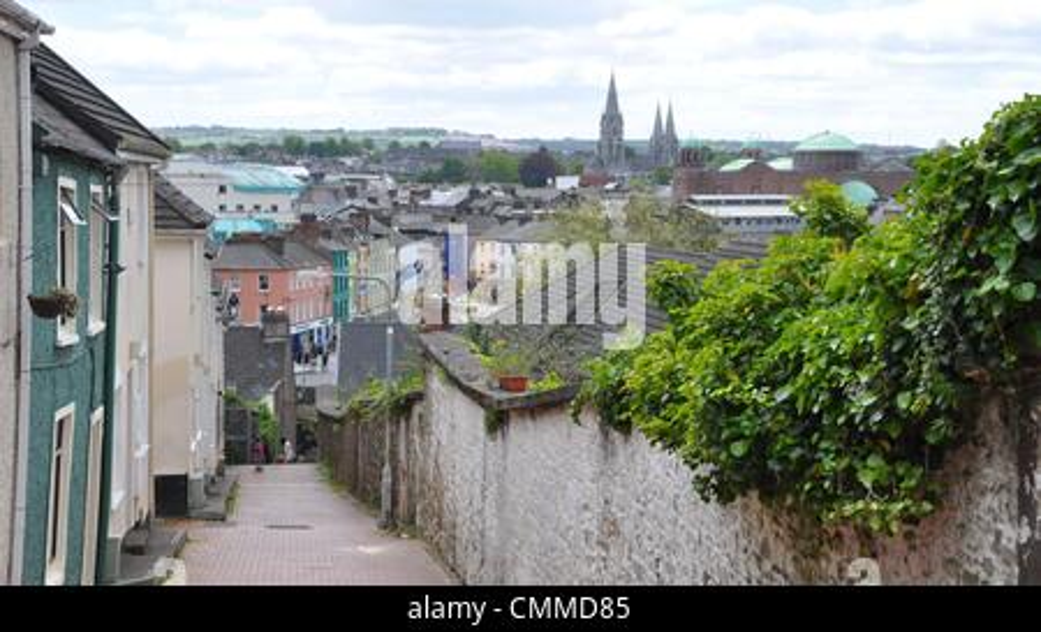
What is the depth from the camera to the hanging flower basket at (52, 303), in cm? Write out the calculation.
Edges: (29, 304), (78, 302)
Real span parallel to the image plane ~ 34.5 cm
Apparent span = sqrt((78 - 29)**2 + (304 - 302)**2) = 49 px
Focal length ~ 1700 px
Distance = focal length * real span / apparent span = 1700 * 34.5 / 49 = 1196.9 cm
